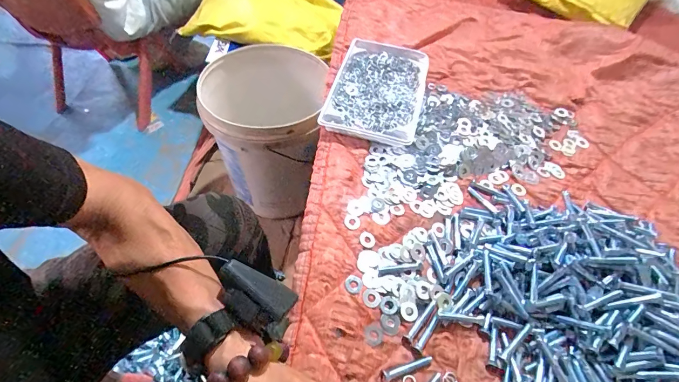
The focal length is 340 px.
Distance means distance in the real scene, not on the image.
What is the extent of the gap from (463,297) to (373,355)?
0.130 m

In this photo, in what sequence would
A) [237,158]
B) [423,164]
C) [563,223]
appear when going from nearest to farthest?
1. [563,223]
2. [423,164]
3. [237,158]

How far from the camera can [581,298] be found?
389mm

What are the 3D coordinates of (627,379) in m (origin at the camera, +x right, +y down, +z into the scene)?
(0.298, 0.194, 0.356)

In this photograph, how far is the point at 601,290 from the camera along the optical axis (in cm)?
39.7

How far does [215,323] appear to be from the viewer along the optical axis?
0.948ft

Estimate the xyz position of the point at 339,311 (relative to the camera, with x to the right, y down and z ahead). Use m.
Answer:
(0.000, 0.139, 0.399)

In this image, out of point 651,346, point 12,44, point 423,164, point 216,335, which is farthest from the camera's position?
point 12,44

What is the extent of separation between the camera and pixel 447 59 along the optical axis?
2.162ft

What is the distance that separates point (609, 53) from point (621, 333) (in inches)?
20.97

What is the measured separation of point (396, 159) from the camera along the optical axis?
524mm

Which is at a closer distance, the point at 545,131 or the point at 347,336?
the point at 347,336

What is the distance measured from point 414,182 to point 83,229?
0.401 meters

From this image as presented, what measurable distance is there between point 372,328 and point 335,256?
96 mm

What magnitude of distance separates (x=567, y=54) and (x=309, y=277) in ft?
2.088

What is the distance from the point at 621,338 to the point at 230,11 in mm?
1046

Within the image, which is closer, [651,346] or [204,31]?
[651,346]

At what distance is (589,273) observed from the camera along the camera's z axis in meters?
0.404

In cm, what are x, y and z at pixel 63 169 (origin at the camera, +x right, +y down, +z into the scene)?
(-25.1, -2.0, 31.5)

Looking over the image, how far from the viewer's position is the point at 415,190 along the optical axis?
1.647ft

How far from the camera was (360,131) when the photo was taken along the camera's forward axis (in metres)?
0.542

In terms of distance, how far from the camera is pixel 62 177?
31.8cm

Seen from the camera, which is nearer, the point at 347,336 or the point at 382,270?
the point at 347,336
